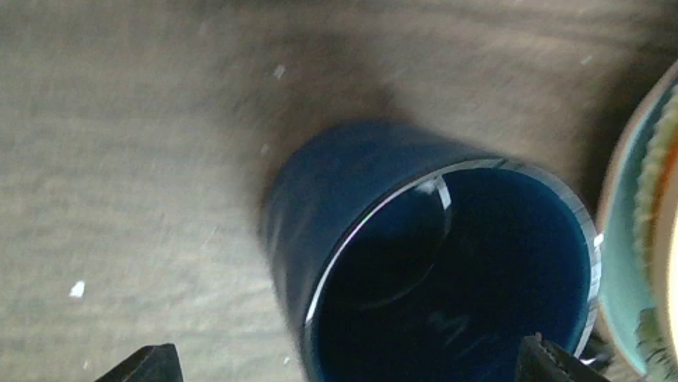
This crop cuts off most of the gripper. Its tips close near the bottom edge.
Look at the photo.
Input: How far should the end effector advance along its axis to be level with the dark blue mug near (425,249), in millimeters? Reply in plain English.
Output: Depth-wise, along the approach, the dark blue mug near (425,249) lies in front of the fingers by 118 millimeters.
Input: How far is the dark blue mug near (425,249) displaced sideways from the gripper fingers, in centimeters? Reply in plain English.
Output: Lining my fingers up with the dark blue mug near (425,249) takes a sideways move of 3 centimeters right.
